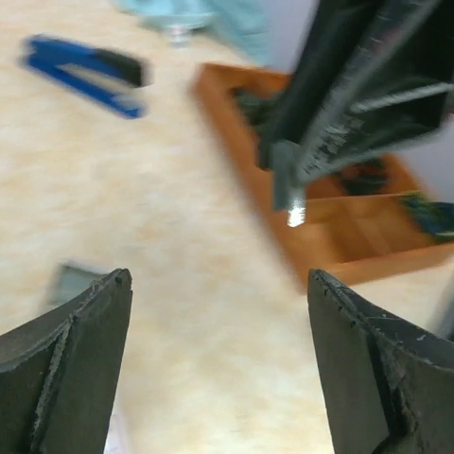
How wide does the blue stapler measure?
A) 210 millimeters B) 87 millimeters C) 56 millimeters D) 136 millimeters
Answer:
C
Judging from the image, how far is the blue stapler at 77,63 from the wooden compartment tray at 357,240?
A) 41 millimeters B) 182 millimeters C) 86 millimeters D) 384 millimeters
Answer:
D
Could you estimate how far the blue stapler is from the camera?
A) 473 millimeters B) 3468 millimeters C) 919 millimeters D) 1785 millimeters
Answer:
A
